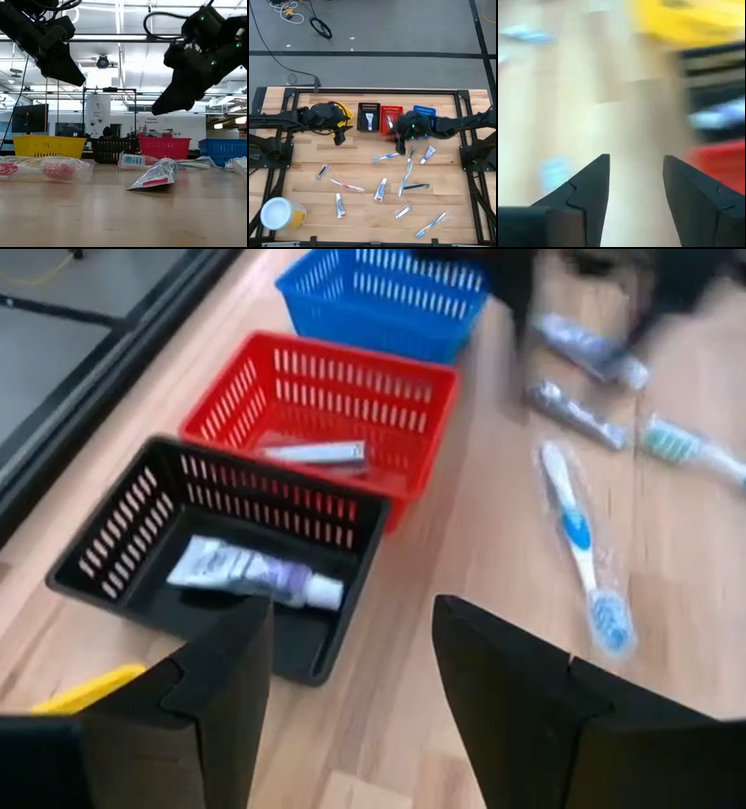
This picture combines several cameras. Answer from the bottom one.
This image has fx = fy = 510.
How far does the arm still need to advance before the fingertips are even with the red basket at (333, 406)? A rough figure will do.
28 cm or so.
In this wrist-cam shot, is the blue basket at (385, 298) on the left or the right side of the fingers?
Right, judging by the image.
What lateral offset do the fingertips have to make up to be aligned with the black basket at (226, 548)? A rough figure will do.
Roughly 6 cm left.
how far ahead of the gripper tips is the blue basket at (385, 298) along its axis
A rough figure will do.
Still 40 cm.
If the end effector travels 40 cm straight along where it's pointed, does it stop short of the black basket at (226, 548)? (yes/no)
no
